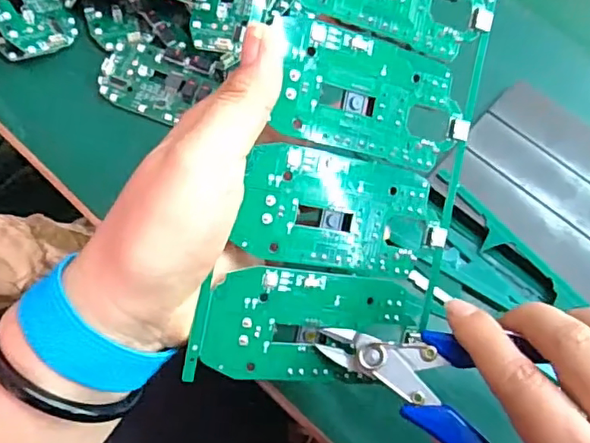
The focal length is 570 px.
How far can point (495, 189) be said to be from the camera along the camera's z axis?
32.3 centimetres

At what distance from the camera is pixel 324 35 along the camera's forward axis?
21.6cm

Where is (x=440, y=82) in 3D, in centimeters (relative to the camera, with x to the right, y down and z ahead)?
(6.3, -6.0, 24.1)

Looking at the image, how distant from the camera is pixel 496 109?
341mm

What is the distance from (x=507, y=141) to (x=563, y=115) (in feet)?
0.148

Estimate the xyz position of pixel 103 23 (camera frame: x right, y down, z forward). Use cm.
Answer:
(-12.2, -12.6, 36.1)

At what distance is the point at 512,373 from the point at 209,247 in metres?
0.116

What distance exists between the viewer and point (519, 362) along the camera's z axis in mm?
203

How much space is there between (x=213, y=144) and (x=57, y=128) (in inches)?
7.80

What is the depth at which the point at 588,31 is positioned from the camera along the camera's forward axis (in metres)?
0.392

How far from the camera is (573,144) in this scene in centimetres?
33.6

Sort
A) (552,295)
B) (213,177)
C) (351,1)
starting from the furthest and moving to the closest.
(552,295)
(351,1)
(213,177)

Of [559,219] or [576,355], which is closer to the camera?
[576,355]

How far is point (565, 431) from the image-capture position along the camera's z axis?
0.604 ft

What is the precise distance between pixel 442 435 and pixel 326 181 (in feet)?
0.362

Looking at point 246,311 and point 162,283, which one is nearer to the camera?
point 162,283

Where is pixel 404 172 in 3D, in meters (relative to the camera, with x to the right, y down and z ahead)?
(0.047, -0.021, 0.241)

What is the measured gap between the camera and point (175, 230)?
0.595 ft

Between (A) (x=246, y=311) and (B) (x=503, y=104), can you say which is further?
(B) (x=503, y=104)

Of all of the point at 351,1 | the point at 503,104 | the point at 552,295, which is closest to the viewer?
the point at 351,1

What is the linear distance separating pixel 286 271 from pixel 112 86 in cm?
19.3

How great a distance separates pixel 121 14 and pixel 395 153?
22.6 centimetres

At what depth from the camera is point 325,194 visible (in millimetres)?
228
